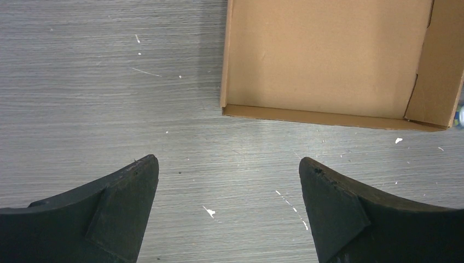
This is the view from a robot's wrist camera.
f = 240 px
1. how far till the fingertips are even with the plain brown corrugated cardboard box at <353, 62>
18.1 centimeters
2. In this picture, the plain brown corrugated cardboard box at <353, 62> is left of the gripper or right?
right
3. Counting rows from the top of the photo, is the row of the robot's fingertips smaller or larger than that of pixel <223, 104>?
larger
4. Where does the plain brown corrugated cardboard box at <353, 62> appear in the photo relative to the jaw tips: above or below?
above
